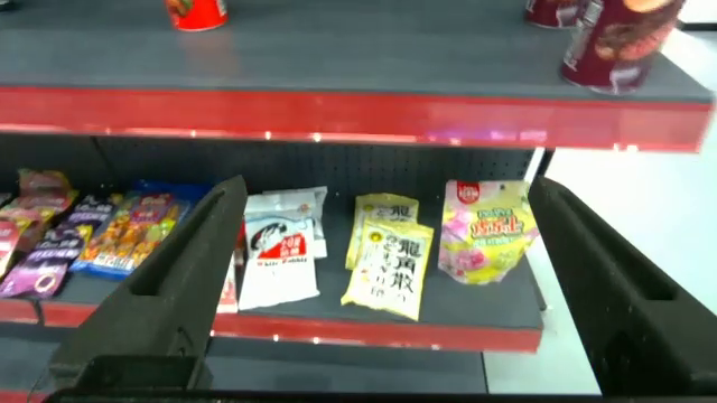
From this vantage point, how far off is the surface at <168, 193>? A rough figure will do. -> 788mm.
Give the depth of the surface at <20, 187> relative to the camera. A rough figure will do. -> 861mm.
How far from the surface at <19, 246> is the surface at <101, 113>? A rough figure will do. -> 594mm.
I'm checking: the surface at <328, 100> further than 200mm from the camera? (Y/N) -> Y.
Camera distance of the surface at <101, 113>? A rough figure will do. -> 336mm.
Depth of the surface at <483, 289> from the viewer? A rough figure will do. -> 665mm.
How far into the scene is the surface at <485, 209>, counting from the camera? A rough figure will do. -> 570mm.
